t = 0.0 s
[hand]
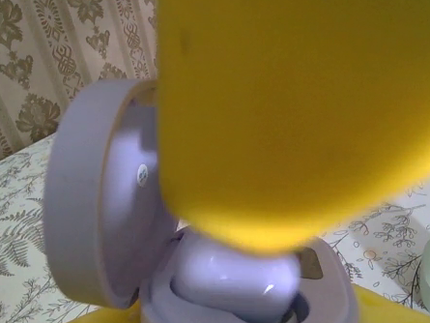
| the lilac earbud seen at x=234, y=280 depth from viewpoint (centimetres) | 5.9 |
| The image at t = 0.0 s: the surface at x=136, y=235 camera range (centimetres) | 7.6 |
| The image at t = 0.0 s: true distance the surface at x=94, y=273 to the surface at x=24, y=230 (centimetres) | 35.3 |
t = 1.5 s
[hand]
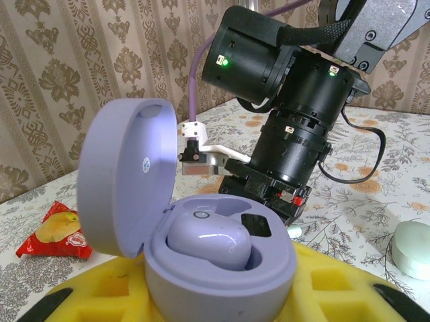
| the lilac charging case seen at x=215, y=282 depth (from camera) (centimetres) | 5.1 |
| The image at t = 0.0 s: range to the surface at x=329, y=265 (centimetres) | 7.4 |
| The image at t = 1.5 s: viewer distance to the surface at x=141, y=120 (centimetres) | 7.8 |
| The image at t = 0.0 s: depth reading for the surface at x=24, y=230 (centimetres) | 36.3 |
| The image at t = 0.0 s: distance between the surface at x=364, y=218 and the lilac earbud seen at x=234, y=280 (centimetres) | 27.6 |
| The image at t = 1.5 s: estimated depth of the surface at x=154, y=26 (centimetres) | 57.3 |
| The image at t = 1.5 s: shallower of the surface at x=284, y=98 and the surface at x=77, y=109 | surface at x=284, y=98 |
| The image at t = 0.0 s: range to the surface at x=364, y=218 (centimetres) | 30.5 |
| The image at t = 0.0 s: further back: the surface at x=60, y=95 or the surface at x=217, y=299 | surface at x=60, y=95 |
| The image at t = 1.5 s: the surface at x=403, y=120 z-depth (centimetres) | 55.8 |
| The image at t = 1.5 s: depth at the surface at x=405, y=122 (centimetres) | 54.6 |
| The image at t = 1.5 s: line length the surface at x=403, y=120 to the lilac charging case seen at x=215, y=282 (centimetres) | 65.6 |
